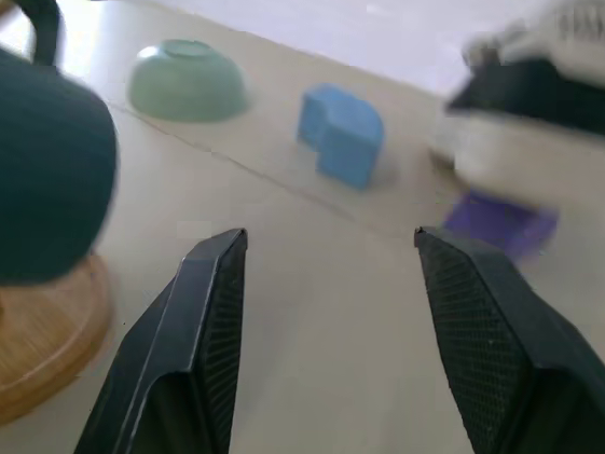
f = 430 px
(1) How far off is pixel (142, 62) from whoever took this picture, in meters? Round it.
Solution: 0.40 meters or so.
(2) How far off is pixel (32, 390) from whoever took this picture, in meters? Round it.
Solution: 0.19 meters or so.
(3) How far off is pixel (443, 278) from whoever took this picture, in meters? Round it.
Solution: 0.08 meters or so.
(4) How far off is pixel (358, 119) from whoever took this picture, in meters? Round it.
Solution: 0.35 meters or so.
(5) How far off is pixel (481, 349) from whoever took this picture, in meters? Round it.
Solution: 0.07 meters or so.
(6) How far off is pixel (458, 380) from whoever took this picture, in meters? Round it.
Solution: 0.08 meters or so.
